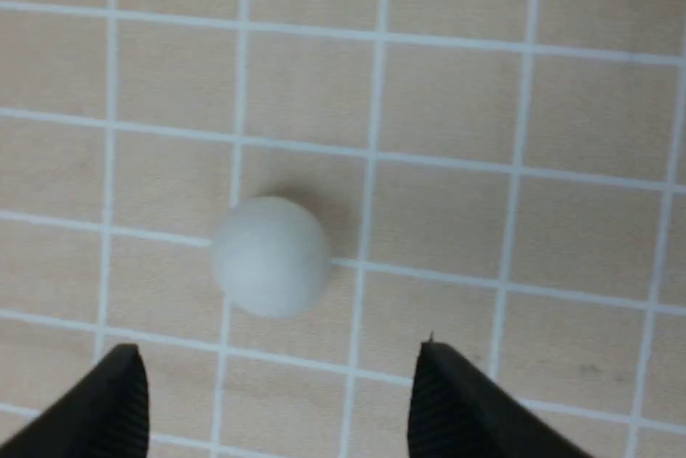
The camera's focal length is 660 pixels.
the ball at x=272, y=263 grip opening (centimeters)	4.2
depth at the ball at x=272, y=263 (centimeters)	23.6
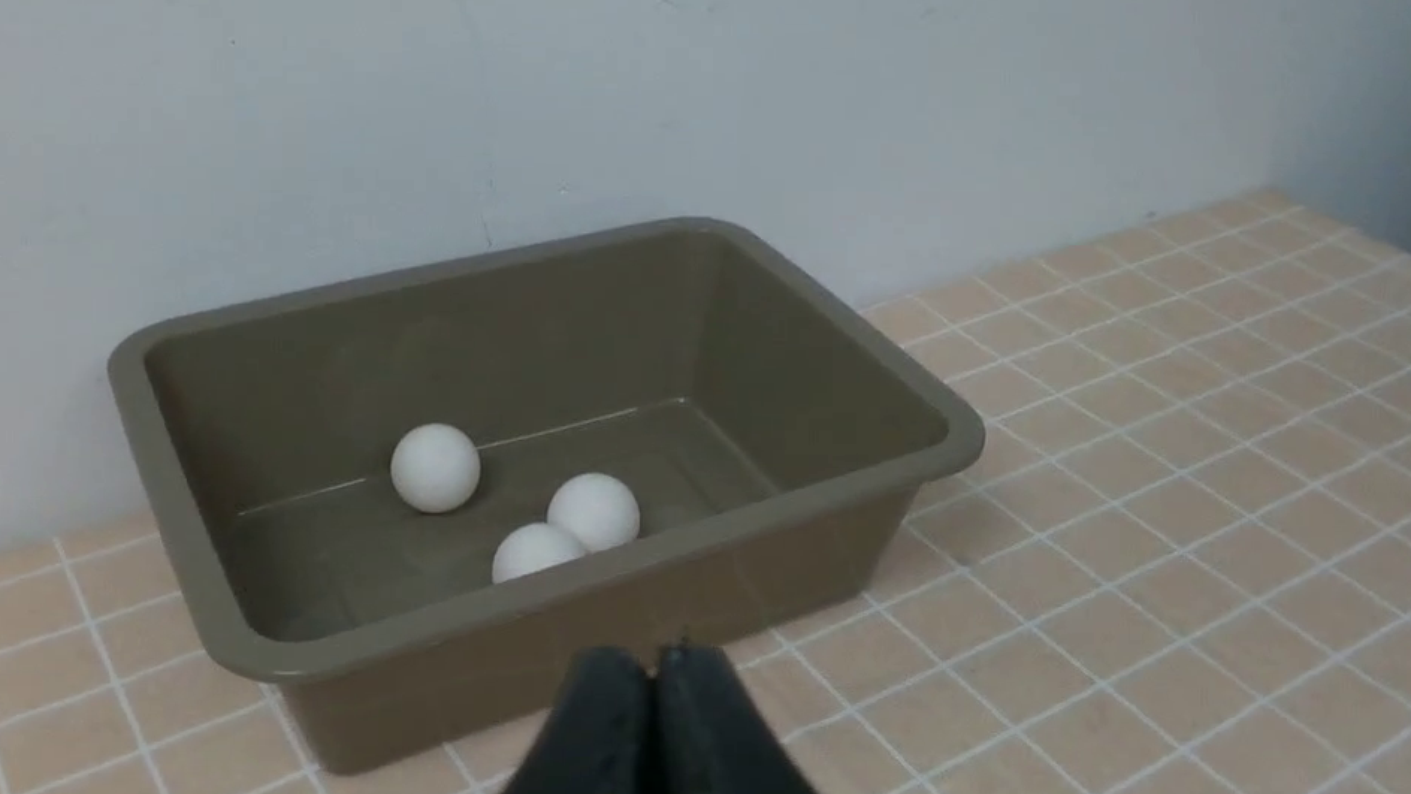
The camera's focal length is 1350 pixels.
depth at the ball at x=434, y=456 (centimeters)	59.7
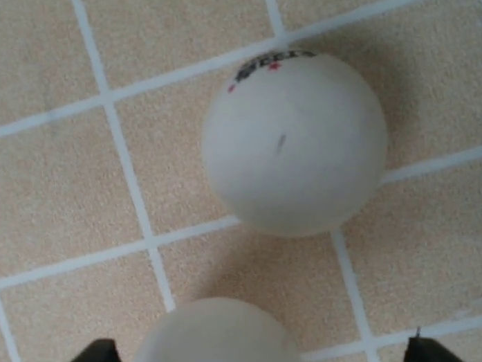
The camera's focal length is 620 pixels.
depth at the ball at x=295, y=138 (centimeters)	11.9
